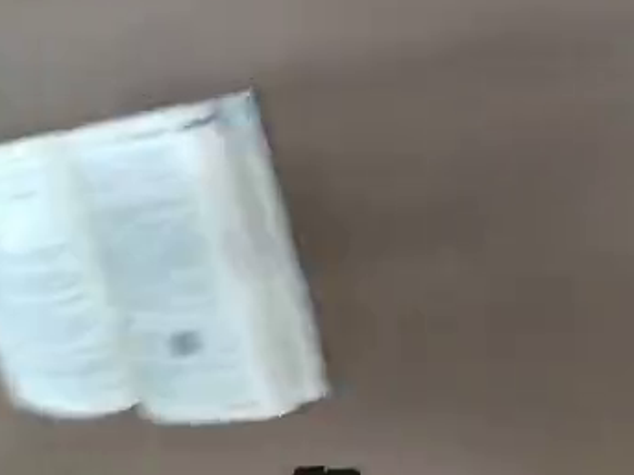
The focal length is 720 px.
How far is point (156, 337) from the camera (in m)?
0.57
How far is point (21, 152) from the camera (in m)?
0.55
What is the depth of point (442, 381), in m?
0.52
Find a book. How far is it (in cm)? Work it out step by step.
Pixel: (122, 257)
Edges: (90, 126), (148, 418)
Apparent span = √((148 - 90)² + (418 - 126)²) = 298 px
True span ≈ 24.5 cm
Depth = focal length · true span / apparent span = 720 · 24.5 / 298 = 59.2 cm
